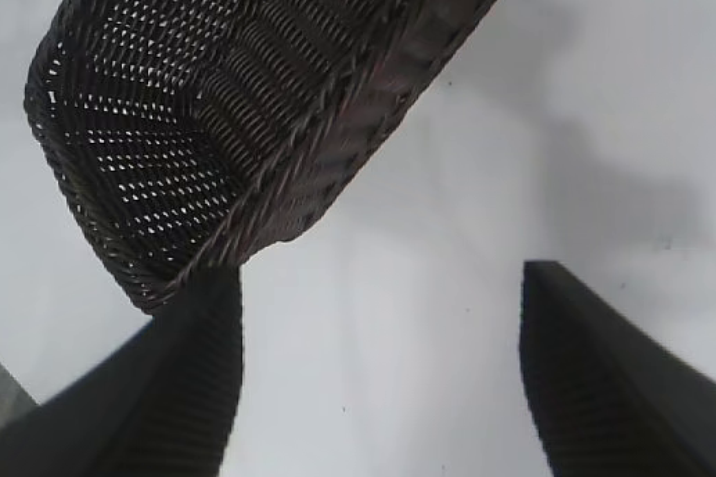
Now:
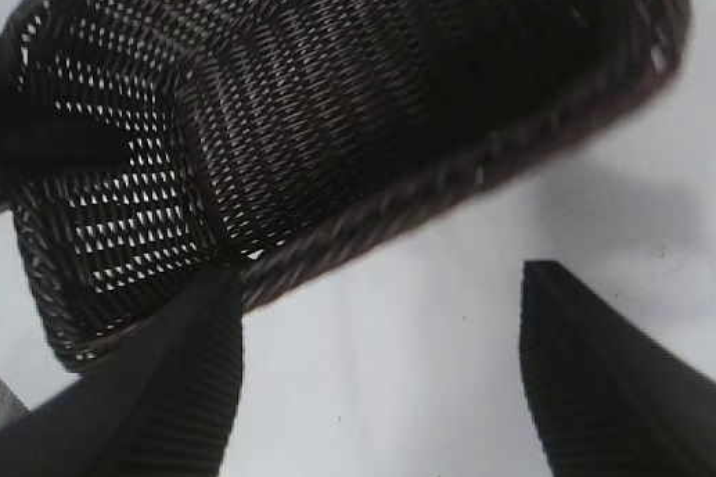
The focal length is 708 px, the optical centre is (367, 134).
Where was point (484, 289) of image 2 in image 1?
[487, 282]
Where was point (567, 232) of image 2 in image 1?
[570, 225]
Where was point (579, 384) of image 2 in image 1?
on the gripper
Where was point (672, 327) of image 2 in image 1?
[675, 321]
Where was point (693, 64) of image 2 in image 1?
[698, 57]
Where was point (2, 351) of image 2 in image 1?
[6, 342]
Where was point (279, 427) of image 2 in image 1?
[282, 419]
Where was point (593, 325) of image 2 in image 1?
on the gripper
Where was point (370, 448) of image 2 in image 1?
[373, 440]
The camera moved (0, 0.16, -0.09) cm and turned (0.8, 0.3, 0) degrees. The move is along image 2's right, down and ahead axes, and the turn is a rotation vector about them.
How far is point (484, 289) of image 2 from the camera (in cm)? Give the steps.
In image 1: (487, 282)
Lens distortion: small
Without the rotation = (487, 282) rotated by (-0.8, -0.3, 0) degrees = (484, 292)
Disparity in y = 292 − 289 = 3 px, too small to triangulate
Depth ≈ 34.0 cm
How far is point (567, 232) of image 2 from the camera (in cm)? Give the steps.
In image 1: (570, 225)
Lens distortion: small
Without the rotation = (570, 225) rotated by (-0.8, -0.3, 0) degrees = (566, 235)
Disparity in y = 235 − 232 = 3 px, too small to triangulate
Depth ≈ 32.7 cm
